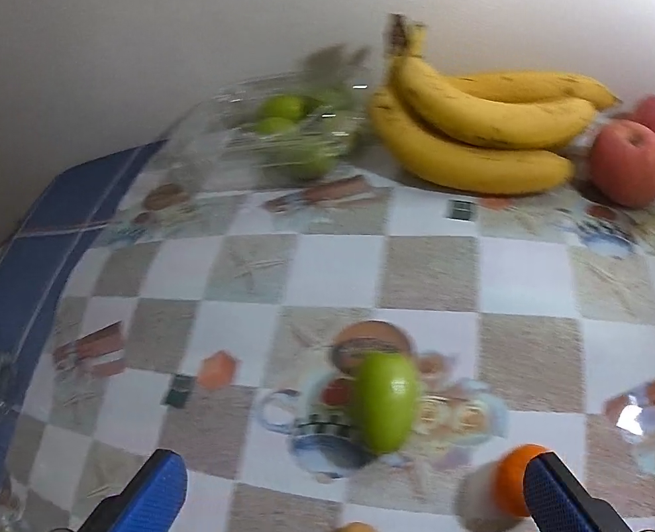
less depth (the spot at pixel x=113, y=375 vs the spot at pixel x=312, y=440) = The spot at pixel x=312, y=440.
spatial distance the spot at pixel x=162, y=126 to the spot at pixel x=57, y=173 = 26.2 cm.
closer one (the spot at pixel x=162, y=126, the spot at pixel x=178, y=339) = The spot at pixel x=178, y=339.
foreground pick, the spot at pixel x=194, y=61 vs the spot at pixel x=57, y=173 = The spot at pixel x=194, y=61.
